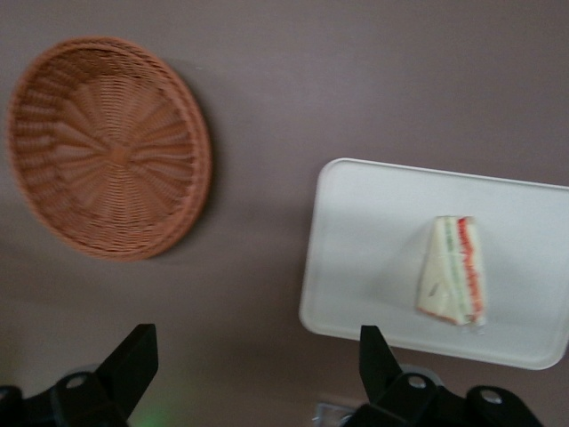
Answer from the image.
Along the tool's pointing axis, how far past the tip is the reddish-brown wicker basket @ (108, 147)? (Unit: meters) 0.352 m in the pointing direction.
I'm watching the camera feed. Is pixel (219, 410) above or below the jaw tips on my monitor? In the picture, pixel (219, 410) is below the jaw tips.
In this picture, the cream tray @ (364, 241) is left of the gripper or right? That's right.
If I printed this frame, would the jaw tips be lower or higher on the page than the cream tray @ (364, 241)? In the frame, the jaw tips appear lower than the cream tray @ (364, 241).
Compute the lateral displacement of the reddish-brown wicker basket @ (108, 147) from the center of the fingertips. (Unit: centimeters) 24.3 cm left, more or less.
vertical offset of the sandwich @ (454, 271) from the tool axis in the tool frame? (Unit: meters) Move 0.057 m down.
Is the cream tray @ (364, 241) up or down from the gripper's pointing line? It's down in the gripper's frame.
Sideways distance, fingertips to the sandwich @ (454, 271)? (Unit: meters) Roughly 0.222 m right for the sandwich @ (454, 271).
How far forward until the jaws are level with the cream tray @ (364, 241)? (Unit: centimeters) Approx. 32.4 cm.
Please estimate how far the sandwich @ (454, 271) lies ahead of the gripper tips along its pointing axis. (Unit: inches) 10.0 in ahead.
